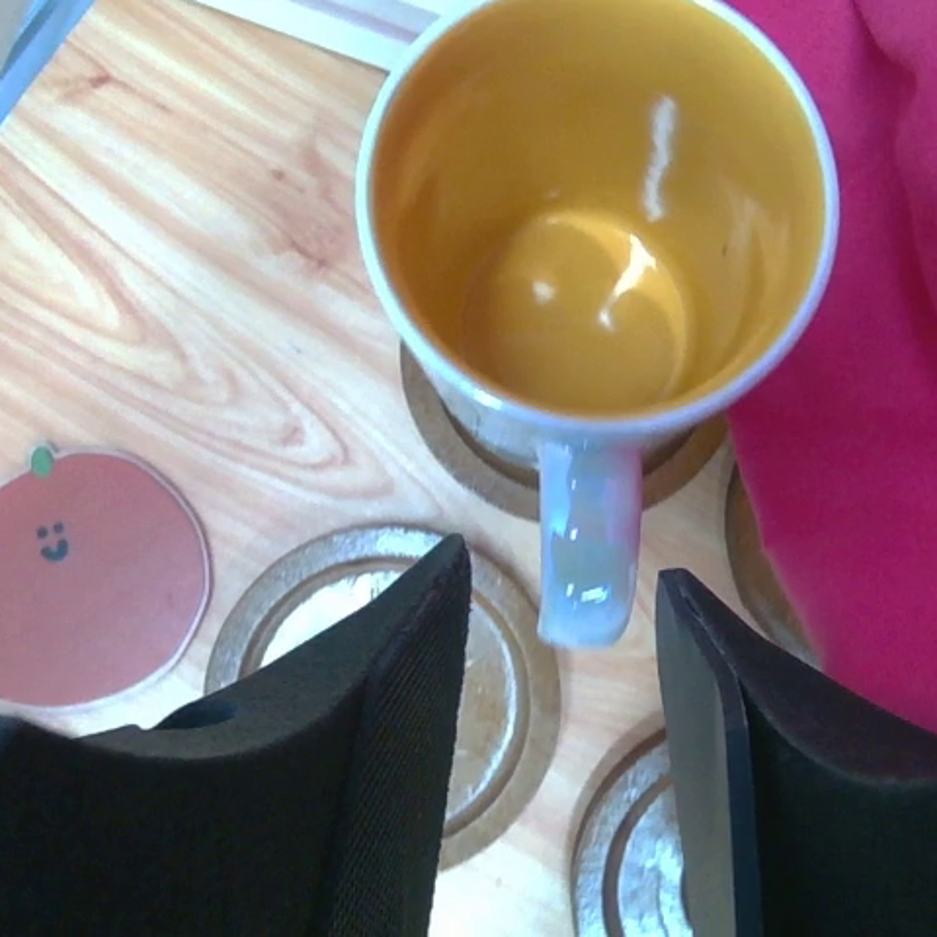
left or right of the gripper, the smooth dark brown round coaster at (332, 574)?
left
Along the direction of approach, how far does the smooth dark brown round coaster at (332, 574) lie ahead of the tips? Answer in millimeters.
63mm
